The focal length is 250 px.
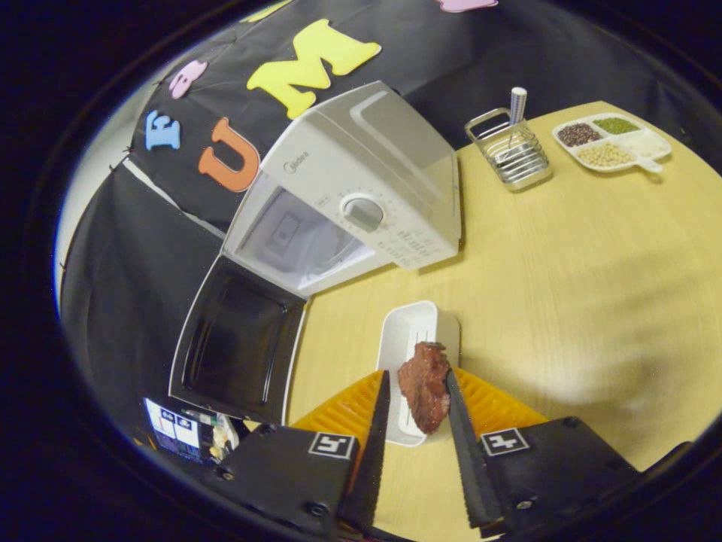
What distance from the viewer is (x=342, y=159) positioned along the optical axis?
0.592 ft

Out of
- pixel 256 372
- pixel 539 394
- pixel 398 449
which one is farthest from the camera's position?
pixel 256 372

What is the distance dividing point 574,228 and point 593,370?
152 millimetres

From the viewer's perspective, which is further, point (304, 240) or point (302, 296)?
point (304, 240)

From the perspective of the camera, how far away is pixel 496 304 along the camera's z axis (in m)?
0.20

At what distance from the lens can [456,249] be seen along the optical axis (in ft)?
0.79

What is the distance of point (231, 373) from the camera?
1.228ft

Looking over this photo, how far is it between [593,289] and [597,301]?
0.043 ft

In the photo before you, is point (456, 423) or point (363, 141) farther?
point (363, 141)

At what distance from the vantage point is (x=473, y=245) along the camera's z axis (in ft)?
0.85

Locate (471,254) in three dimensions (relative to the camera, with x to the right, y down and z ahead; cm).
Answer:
(12.4, -2.1, 25.4)

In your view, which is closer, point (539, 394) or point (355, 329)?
point (539, 394)

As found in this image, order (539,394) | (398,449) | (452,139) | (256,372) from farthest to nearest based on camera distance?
(452,139) → (256,372) → (398,449) → (539,394)

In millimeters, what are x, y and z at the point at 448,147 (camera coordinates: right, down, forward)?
(145, -255, 361)

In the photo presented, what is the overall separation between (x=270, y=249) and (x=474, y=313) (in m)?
0.46

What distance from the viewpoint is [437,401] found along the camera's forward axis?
0.11m

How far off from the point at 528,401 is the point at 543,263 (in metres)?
0.14

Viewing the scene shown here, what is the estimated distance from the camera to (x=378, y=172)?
19.3cm

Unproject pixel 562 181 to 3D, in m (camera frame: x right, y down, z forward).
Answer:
(0.228, -0.125, 0.191)

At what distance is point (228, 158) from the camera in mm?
695

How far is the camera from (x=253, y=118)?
1.942 ft

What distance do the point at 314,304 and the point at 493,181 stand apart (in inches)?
16.81

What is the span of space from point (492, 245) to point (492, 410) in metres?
0.21
